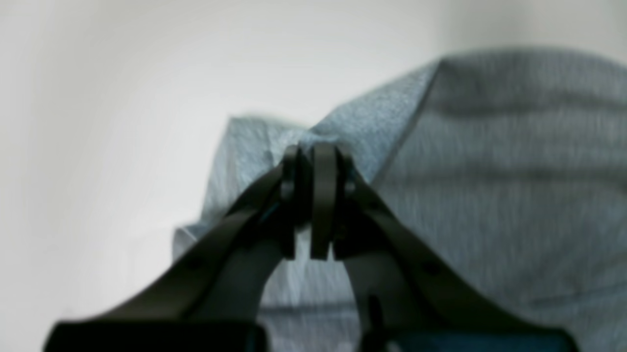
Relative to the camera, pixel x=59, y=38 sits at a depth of 0.173 meters.
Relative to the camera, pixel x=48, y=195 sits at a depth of 0.168 meters.
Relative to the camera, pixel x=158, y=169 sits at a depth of 0.172 meters.
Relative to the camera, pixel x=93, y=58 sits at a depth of 0.173 meters.
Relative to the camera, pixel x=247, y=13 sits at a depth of 0.180 meters.
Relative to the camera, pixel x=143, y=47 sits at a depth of 0.176 meters.
